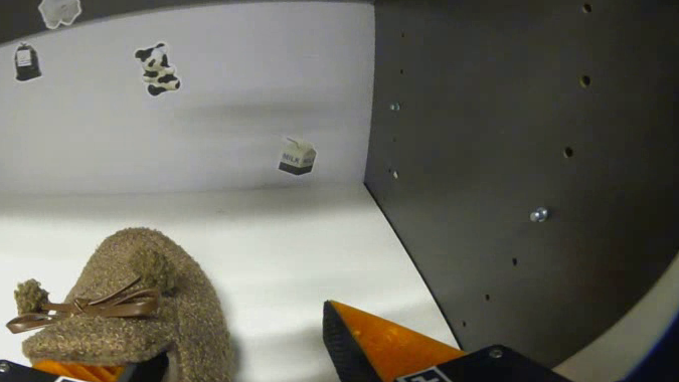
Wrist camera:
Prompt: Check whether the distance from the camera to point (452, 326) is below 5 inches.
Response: no

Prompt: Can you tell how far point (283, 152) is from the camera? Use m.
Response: Around 0.32 meters.

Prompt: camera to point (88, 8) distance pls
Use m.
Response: It's about 0.17 meters away.

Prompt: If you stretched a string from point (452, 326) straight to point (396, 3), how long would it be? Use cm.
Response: Estimated: 27 centimeters.

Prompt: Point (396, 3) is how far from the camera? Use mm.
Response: Roughly 213 millimeters from the viewpoint.

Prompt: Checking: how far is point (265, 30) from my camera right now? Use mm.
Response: The camera is 242 millimeters from point (265, 30).

